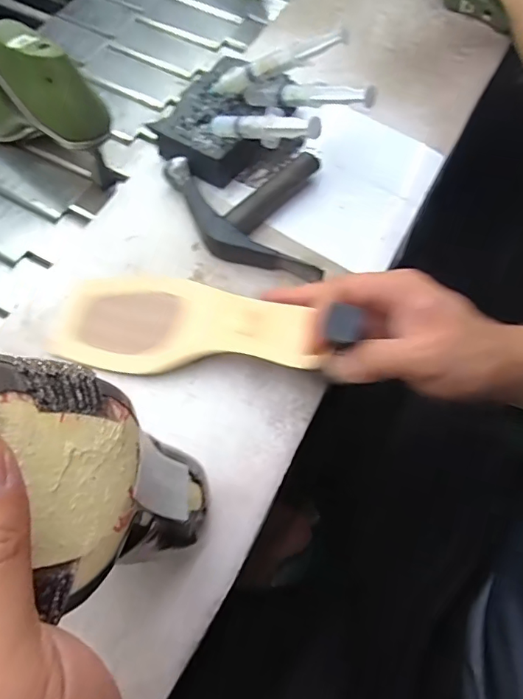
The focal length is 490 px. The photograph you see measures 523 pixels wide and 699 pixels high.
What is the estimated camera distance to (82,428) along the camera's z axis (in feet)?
0.566

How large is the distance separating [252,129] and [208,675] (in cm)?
46.4

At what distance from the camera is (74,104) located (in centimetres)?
43.8

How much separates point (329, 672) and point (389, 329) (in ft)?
1.106

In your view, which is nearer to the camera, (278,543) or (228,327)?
(228,327)

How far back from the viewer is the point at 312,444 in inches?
21.24

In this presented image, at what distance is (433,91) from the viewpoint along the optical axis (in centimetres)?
52.6

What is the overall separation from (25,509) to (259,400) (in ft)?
0.805

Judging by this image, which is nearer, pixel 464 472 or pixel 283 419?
pixel 283 419

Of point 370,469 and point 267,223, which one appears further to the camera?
point 370,469

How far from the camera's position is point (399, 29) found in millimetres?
569

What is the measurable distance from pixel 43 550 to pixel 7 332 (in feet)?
0.941

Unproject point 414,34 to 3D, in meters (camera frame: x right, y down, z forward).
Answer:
(0.175, -0.361, 0.568)

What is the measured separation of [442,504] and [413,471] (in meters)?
0.043

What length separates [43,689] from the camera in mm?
113

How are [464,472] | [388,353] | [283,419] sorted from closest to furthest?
[388,353] < [283,419] < [464,472]

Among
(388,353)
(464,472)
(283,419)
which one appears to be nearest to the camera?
(388,353)

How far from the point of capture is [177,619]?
0.997 ft

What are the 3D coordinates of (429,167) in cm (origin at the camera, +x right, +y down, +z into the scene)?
(16.2, -17.6, 47.6)

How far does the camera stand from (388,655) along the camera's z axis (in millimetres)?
452

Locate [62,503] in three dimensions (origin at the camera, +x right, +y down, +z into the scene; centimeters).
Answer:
(-6.4, 5.0, 15.9)

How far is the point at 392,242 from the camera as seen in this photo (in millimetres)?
439

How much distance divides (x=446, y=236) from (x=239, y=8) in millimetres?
446
